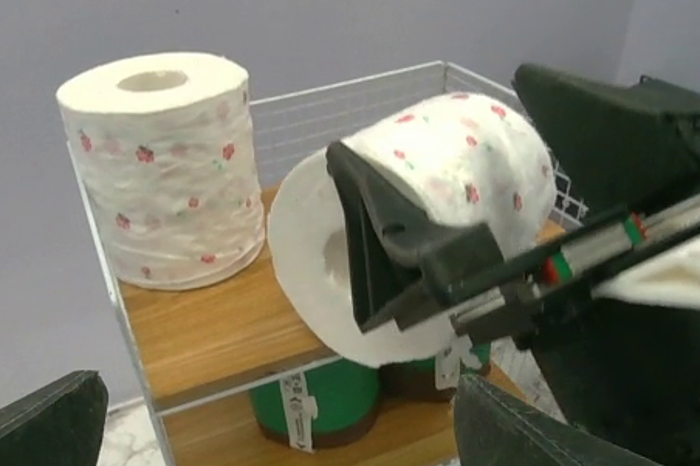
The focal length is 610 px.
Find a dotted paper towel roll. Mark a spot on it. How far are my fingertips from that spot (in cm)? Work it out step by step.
Where the fingertips would meet: at (270, 390), depth ≈ 14.9 cm
Dotted paper towel roll: at (157, 124), depth ≈ 31.7 cm
Forward = object depth - fingertip depth = 31.7 - 14.9 = 16.8 cm
Right of the fingertips ≈ -6.7 cm
Down from the fingertips ≈ -11.8 cm
Straight-line distance = √(forward² + right² + down²) = √(16.8² + (-6.7)² + (-11.8)²) = 21.6 cm
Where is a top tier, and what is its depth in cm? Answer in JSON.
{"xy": [233, 333], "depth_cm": 35.0}
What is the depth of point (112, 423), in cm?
85.0
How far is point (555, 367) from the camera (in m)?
0.203
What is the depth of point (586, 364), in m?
0.192
